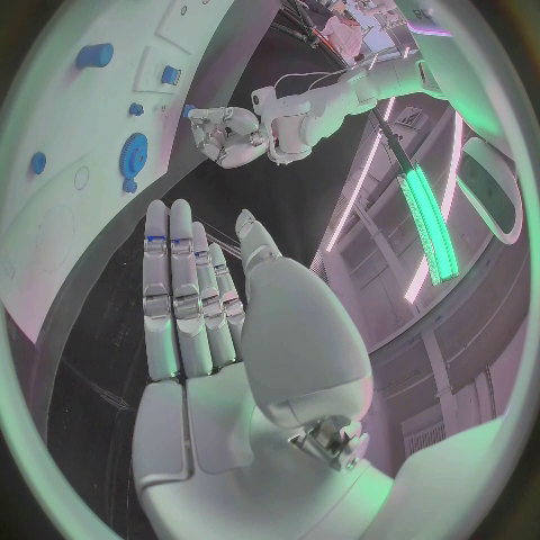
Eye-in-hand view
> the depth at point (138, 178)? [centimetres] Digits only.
22.0
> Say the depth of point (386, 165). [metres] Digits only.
2.411
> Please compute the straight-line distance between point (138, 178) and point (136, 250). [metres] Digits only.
0.688
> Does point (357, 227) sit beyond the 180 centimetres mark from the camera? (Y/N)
Y.
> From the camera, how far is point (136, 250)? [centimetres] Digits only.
69.7
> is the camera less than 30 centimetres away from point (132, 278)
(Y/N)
N.
